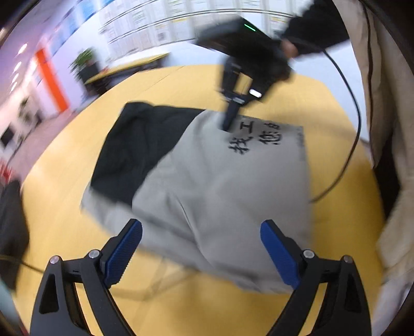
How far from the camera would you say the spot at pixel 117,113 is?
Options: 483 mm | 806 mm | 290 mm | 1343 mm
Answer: 483 mm
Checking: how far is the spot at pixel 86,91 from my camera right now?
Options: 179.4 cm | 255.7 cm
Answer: 179.4 cm
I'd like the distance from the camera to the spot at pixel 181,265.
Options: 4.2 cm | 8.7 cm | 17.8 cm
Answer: 17.8 cm
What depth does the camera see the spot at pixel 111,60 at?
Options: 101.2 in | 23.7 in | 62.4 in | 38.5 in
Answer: 62.4 in
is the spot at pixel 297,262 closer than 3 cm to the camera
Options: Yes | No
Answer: No
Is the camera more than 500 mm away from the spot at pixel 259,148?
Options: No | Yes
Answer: No
